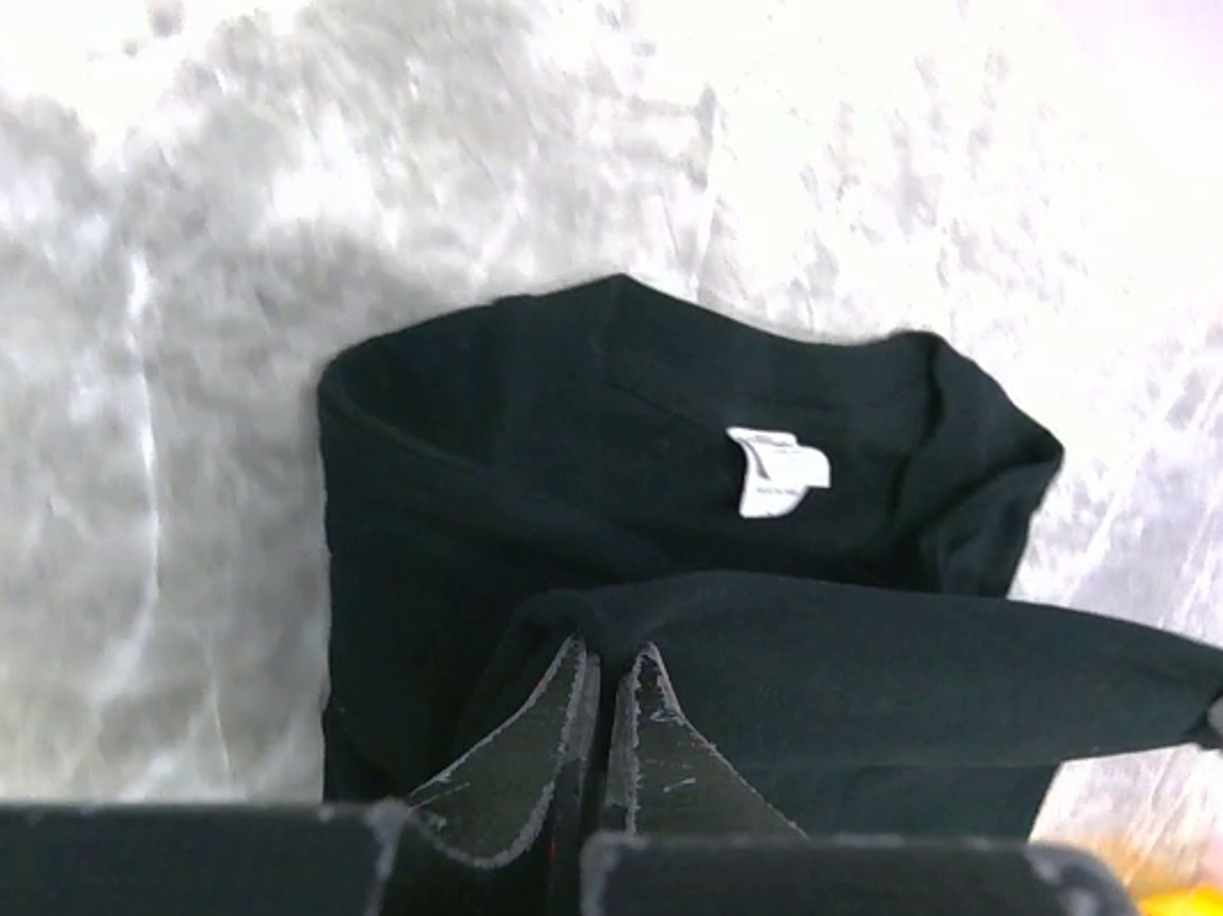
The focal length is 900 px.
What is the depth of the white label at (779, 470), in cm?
26.7
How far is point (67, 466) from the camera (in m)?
0.161
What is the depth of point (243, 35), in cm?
16.1
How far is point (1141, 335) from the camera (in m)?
0.402
